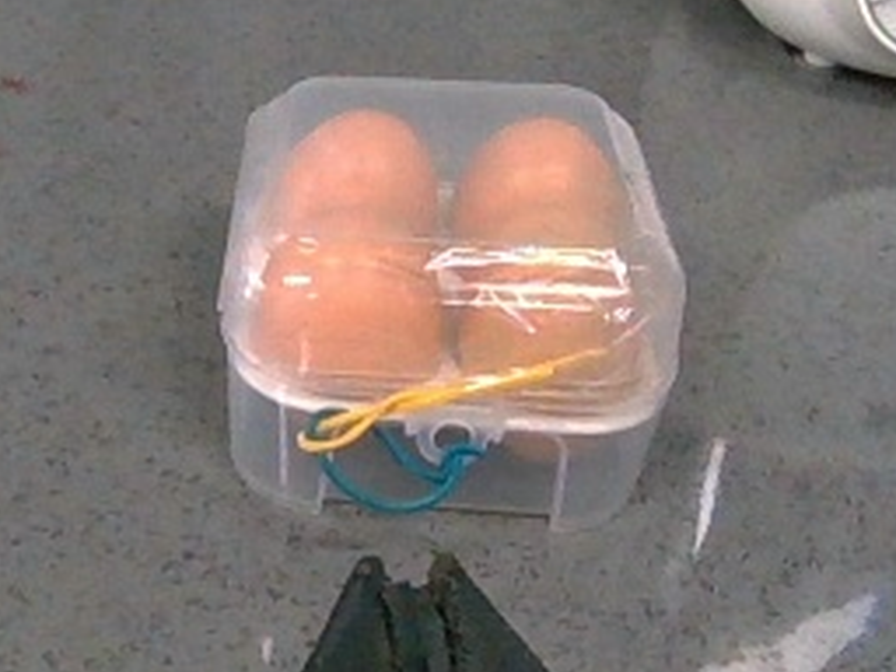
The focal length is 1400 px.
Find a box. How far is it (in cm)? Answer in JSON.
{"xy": [453, 274], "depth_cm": 30.1}
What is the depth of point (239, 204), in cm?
33.0
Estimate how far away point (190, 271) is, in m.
0.392
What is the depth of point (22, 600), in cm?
28.8
